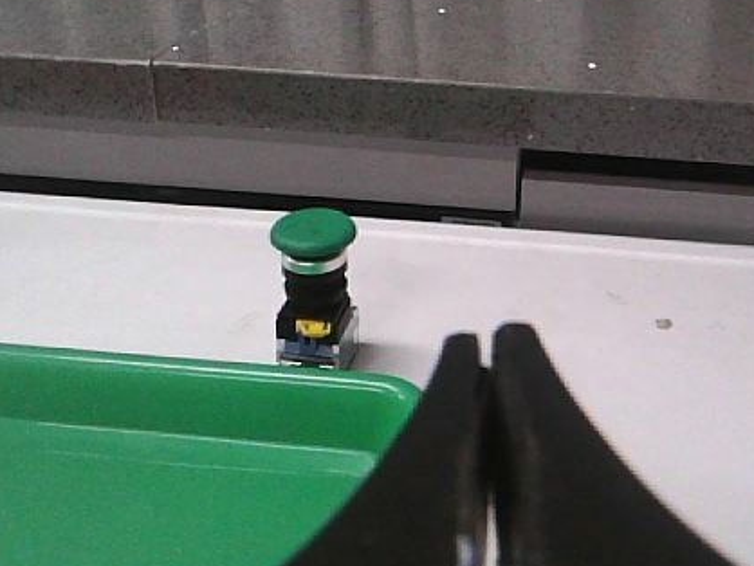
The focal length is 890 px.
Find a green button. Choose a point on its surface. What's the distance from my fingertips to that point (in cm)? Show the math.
Where the fingertips would meet: at (504, 397), depth: about 11.7 cm
Green button: at (312, 233), depth: about 39.6 cm
Forward = object depth - fingertip depth = 39.6 - 11.7 = 27.9 cm
Right of the fingertips: about -7.8 cm
Down from the fingertips: about 0.3 cm
Distance = sqrt(forward^2 + right^2 + down^2) = sqrt(27.9^2 + (-7.8)^2 + 0.3^2) = 29.0 cm
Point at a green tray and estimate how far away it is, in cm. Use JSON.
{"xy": [80, 476], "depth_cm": 35.9}
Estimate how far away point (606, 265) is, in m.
0.522
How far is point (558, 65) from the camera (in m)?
0.555
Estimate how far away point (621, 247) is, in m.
0.542
